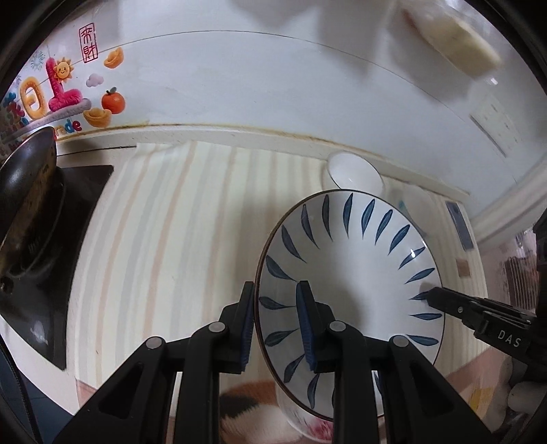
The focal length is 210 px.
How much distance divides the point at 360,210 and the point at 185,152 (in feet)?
1.105

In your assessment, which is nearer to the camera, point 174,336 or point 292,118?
point 174,336

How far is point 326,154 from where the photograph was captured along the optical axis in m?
0.398

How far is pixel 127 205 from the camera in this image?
0.952 feet

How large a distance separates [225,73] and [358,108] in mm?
231

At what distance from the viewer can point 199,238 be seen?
29.4cm

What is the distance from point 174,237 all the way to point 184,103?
0.771 ft

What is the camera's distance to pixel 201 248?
0.944 ft

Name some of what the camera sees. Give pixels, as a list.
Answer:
- leaf-patterned plate (349,270)

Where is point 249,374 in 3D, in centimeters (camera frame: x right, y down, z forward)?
(-3.5, 18.6, 22.5)

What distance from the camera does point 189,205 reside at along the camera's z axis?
313 millimetres

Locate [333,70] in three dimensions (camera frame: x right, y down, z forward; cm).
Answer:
(8.9, -24.7, 24.2)

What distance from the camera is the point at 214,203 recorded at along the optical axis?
0.323 metres

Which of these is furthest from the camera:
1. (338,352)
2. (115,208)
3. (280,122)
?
(280,122)

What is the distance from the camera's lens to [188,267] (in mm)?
272

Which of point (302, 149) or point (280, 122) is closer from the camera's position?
point (280, 122)

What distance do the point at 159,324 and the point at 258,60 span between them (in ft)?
1.307

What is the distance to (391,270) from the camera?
0.165 metres
